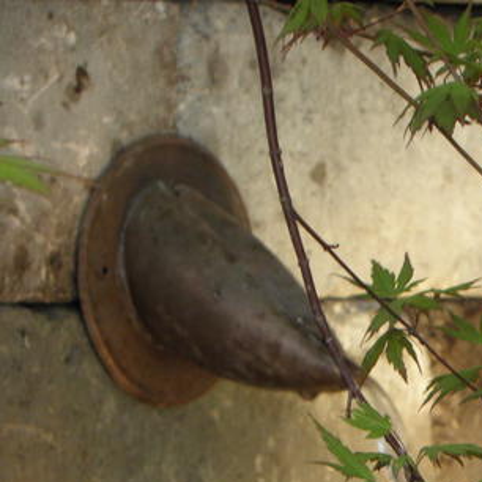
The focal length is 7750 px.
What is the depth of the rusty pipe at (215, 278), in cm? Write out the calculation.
Edges: (171, 132), (171, 406)
True size ≈ 17.9 cm
Size in pixels = 406 - 132 = 274 px
Depth = focal length · true size / size in pixels = 7750 · 17.9 / 274 = 506.3 cm
